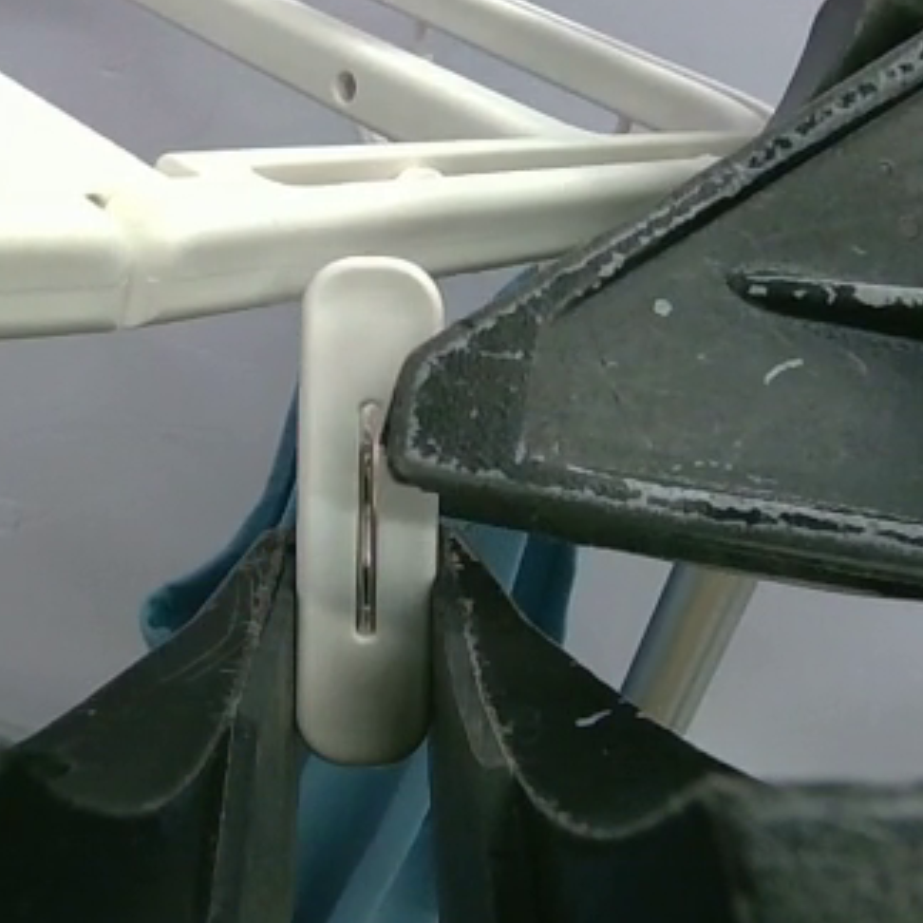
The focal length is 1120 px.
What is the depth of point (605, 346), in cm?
10.3
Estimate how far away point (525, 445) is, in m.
0.10
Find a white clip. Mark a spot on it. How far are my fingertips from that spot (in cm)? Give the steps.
Where the fingertips would meet: at (363, 555), depth ≈ 14.9 cm
White clip: at (371, 309), depth ≈ 10.8 cm
Forward = object depth - fingertip depth = 10.8 - 14.9 = -4.1 cm
Right of the fingertips ≈ 0.1 cm
Down from the fingertips ≈ -2.9 cm
Total distance = √(forward² + right² + down²) = √((-4.1)² + 0.1² + (-2.9)²) = 5.0 cm
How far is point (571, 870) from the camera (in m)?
0.05
